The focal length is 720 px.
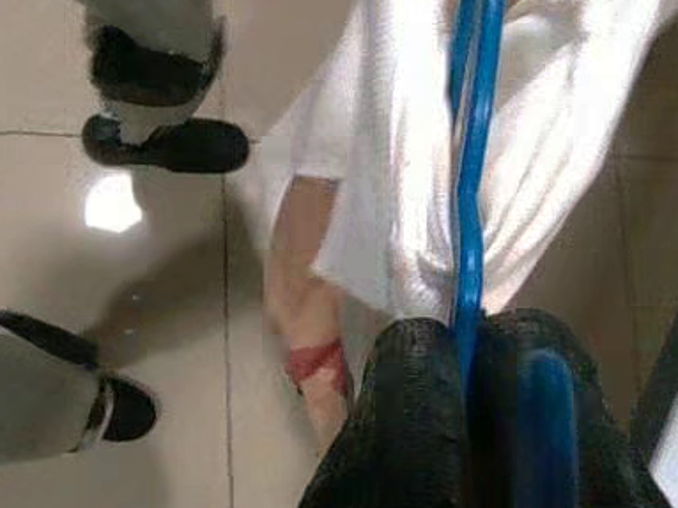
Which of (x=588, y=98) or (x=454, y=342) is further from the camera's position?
(x=588, y=98)

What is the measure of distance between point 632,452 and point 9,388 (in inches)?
16.27

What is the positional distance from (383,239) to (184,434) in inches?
30.12

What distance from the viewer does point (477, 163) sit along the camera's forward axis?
10.2cm

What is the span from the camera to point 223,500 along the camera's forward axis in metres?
0.82

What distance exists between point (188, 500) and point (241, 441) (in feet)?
0.27

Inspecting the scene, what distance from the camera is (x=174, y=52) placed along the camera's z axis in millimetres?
529

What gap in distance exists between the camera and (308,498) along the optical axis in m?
0.07

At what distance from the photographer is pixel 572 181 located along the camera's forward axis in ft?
0.37

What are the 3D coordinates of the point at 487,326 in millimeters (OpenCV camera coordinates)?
(18, 9, 87)

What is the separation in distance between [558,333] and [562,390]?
14mm

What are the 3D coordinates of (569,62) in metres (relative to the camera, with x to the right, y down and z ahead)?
(0.040, -0.033, 0.121)

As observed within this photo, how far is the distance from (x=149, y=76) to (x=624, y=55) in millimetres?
462

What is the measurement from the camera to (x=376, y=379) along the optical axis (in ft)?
0.25

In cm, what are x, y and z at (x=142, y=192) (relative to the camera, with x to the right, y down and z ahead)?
(-22.8, -7.2, 86.7)

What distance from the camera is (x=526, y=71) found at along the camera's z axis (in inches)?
4.81

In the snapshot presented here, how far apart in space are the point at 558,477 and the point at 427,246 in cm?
4.3

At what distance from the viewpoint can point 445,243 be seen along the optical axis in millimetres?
100

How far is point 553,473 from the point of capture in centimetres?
6.2
